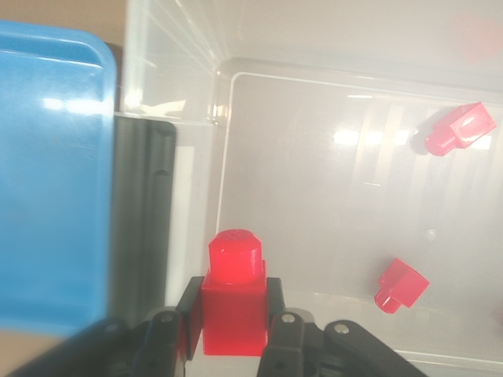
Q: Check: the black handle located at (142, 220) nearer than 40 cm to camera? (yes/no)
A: yes
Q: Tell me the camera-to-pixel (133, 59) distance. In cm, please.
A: ~16.4 cm
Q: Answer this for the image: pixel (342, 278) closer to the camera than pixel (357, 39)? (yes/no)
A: no
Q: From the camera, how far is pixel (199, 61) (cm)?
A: ~26.1 cm
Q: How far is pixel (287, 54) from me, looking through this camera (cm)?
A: ~30.9 cm
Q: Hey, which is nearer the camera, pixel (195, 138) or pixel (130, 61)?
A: pixel (130, 61)
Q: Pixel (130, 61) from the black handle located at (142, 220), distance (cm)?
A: ~9.0 cm
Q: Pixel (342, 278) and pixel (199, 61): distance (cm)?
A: ~28.1 cm
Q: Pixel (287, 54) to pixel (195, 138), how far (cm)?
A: ~13.2 cm
